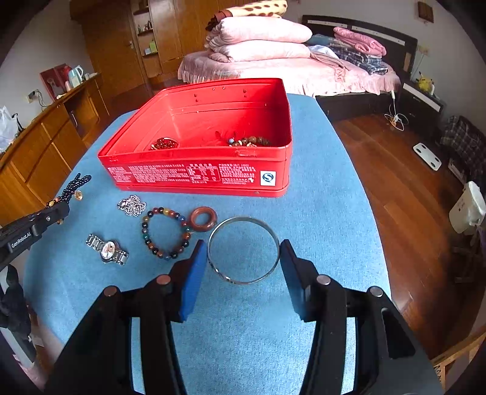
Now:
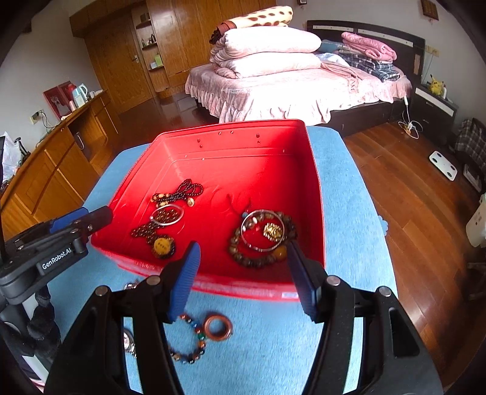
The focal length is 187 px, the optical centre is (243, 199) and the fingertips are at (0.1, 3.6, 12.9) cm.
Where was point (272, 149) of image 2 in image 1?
[256, 103]
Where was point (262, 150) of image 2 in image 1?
[247, 104]
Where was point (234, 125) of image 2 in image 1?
[226, 82]
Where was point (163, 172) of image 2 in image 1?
[161, 123]
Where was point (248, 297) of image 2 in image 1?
[232, 193]
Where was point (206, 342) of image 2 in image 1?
[191, 234]
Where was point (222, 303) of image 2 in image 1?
[209, 200]
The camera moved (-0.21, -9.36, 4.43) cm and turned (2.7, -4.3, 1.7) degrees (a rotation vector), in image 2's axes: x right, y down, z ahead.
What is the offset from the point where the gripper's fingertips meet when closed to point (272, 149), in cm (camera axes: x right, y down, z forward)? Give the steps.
Match in image 1: (256, 103)
Lens distortion: too large to triangulate
Estimated depth ≈ 29.8 cm
Right of the camera ≈ 4.8 cm
Down from the camera ≈ -8.2 cm
Offset = (right, down, depth) − fingertips = (4.8, -8.2, 29.8) − (0.1, 3.6, 12.9) = (4.7, -11.8, 16.9) cm
Between the fingers? no
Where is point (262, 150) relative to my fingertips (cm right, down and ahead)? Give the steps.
Match in image 1: (247, 104)
Lens distortion: too large to triangulate
Estimated depth ≈ 30.2 cm
Right of the camera ≈ 3.1 cm
Down from the camera ≈ -8.1 cm
Offset = (right, down, depth) − fingertips = (3.1, -8.1, 30.2) − (0.1, 3.6, 12.9) = (3.0, -11.7, 17.3) cm
Between the fingers? no
